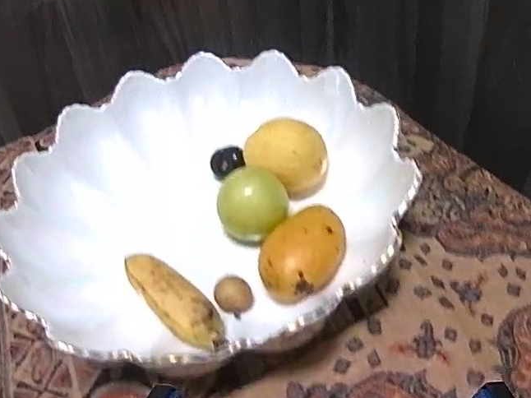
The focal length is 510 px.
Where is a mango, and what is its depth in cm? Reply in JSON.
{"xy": [302, 254], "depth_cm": 29.3}
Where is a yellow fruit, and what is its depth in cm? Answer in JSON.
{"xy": [286, 155], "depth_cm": 34.2}
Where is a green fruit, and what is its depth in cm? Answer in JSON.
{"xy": [251, 204], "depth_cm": 32.3}
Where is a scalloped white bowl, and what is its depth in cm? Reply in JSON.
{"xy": [57, 217], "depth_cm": 33.4}
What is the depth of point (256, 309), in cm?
31.1
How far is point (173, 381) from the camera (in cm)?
28.7
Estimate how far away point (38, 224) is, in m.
0.316
